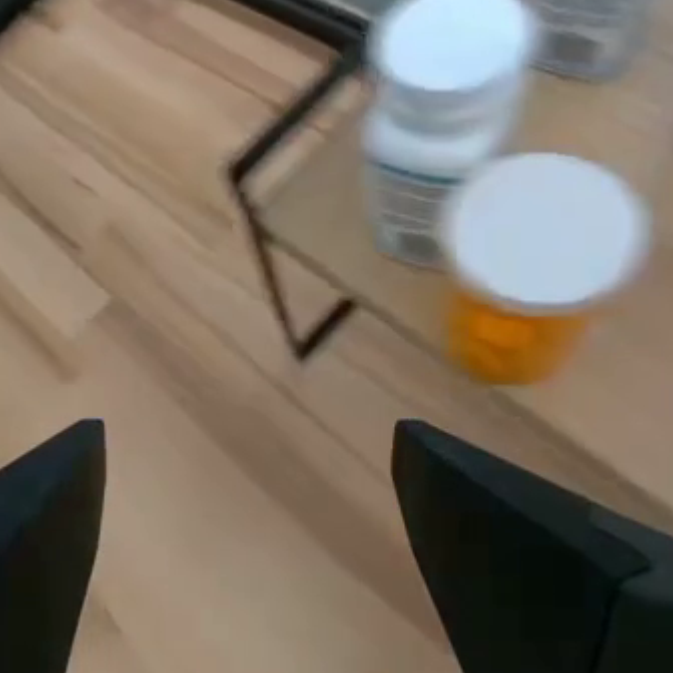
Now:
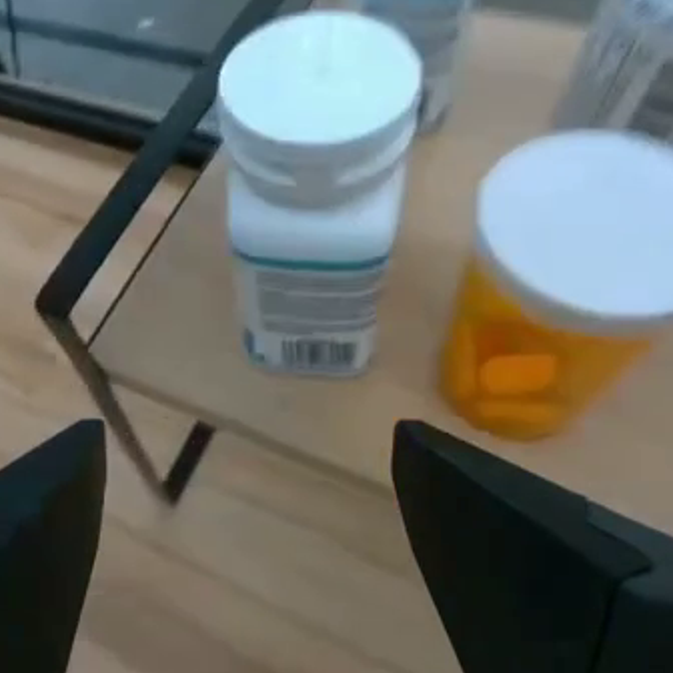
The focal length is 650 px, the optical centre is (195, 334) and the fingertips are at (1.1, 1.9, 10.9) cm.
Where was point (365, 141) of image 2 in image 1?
[464, 92]
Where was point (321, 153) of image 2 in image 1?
[433, 96]
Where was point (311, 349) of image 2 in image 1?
[417, 242]
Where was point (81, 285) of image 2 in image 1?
[255, 159]
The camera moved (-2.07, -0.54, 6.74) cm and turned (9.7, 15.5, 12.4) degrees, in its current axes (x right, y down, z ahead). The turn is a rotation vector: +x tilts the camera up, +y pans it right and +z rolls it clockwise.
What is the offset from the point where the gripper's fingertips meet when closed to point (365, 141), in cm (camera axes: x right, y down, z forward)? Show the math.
In image 1: (464, 92)
Lens distortion: small
With the camera's turn undone = (464, 92) rotated by (-9.7, -15.5, -12.4) degrees = (228, 193)
Parallax in x = 228 - 365 = -137 px
Pixels from centre = 228 - 195 = 33 px
Depth = (focal length * move right - pixels from centre * move ahead) / parallax = (650 * (-2.07) - 33 * 6.74) / (-137) = (-1345.5 - 222.42) / (-137) = -1567.92 / (-137) = 11.4 cm
Right of the camera = (x - centre x) * depth / focal length = (365 - 195) * 11.4 / 650 = 3.0 cm
Down from the camera = (y - centre y) * depth / focal length = (141 - 334) * 11.4 / 650 = -3.4 cm
Offset = (right, down, depth) - fingertips = (3.0, -3.4, 11.4) - (1.1, 1.9, 10.9) = (1.9, -5.3, 0.5) cm
Is that point where the fingertips would close? no
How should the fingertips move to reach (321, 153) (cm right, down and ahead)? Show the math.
In image 1: (433, 96)
Lens distortion: small
With the camera's turn undone = (433, 96) rotated by (-9.7, -15.5, -12.4) degrees = (203, 200)
Parallax in x = 203 - 321 = -118 px
Pixels from centre = 203 - 195 = 8 px
Depth = (focal length * move right - pixels from centre * move ahead) / parallax = (650 * (-2.07) - 8 * 6.74) / (-118) = (-1345.5 - 53.92) / (-118) = -1399.42 / (-118) = 11.9 cm
Right of the camera = (x - centre x) * depth / focal length = (321 - 195) * 11.9 / 650 = 2.3 cm
Down from the camera = (y - centre y) * depth / focal length = (153 - 334) * 11.9 / 650 = -3.3 cm
Offset = (right, down, depth) - fingertips = (2.3, -3.3, 11.9) - (1.1, 1.9, 10.9) = (1.2, -5.2, 1.0) cm
Is that point where the fingertips would close? no
